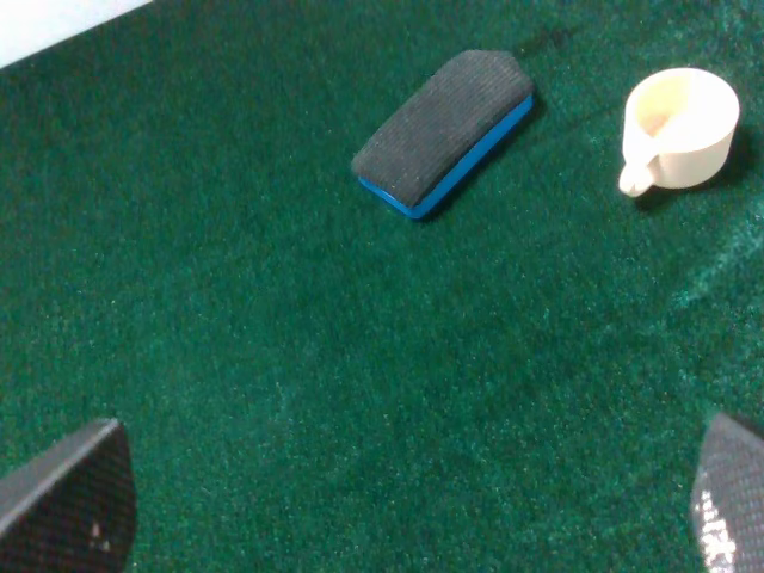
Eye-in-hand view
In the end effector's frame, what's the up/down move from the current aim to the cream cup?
Shift 0.3 cm up to line up.
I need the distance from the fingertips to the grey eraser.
Roughly 30.9 cm.
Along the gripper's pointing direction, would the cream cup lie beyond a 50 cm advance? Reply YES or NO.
NO.
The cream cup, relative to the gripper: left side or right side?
Easy: right.
